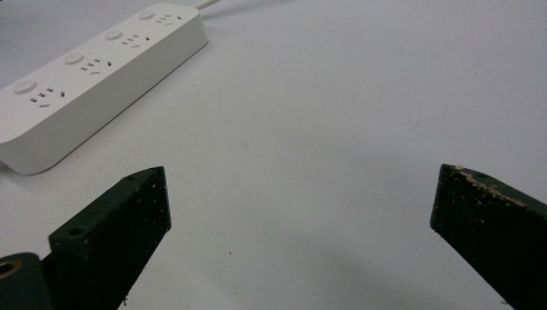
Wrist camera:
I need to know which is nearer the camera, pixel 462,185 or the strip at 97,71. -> Pixel 462,185.
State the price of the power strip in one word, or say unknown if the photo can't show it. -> Unknown
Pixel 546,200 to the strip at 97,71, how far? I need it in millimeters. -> 296 mm.
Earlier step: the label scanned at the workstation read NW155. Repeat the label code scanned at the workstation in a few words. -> The code was NW155.
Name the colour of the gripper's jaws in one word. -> Black
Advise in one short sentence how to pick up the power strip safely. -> Grip it by the sides of its body and avoid pulling on the cord.
